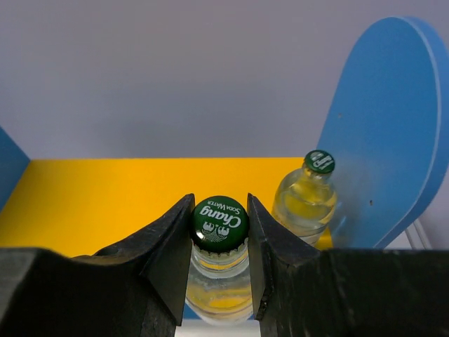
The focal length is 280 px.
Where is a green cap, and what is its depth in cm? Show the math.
Pixel: (320, 161)
Opposite edges: (307, 155), (334, 168)
Size in pixels = sqrt((334 - 307)^2 + (168 - 155)^2) = 30 px
True size ≈ 2.7 cm
Distance = focal length * true size / size in pixels = 280 * 2.7 / 30 = 25.2 cm
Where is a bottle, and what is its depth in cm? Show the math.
Pixel: (306, 196)
Opposite edges: (285, 177), (334, 208)
Size in pixels = sqrt((334 - 285)^2 + (208 - 177)^2) = 58 px
True size ≈ 6.0 cm
Distance = focal length * true size / size in pixels = 280 * 6.0 / 58 = 29.0 cm
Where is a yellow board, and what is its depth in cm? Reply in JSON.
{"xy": [72, 207], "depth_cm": 41.4}
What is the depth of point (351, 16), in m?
0.413
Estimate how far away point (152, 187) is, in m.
0.435
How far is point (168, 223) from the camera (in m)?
0.099
